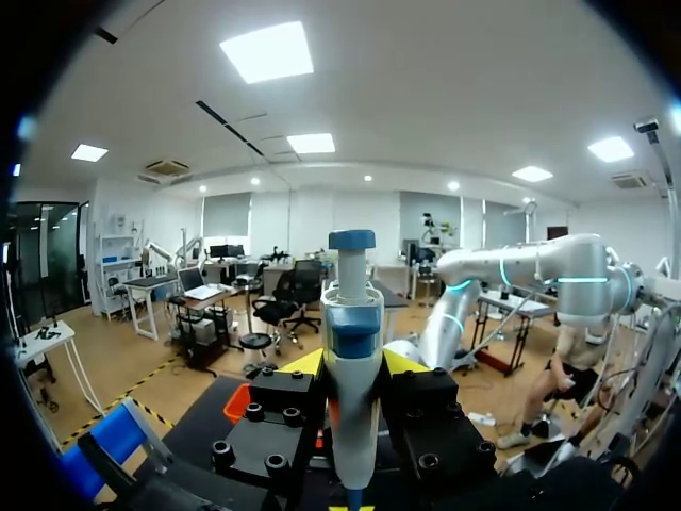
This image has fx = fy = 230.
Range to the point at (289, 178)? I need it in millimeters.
The point at (289, 178) sits about 4203 mm away.
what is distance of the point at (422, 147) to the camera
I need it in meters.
Estimated at 2.791 m.
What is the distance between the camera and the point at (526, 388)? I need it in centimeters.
Depth: 146.4 cm.
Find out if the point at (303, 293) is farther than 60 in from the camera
yep
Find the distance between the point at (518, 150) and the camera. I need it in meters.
2.169 m from the camera.
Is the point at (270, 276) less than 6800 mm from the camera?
yep
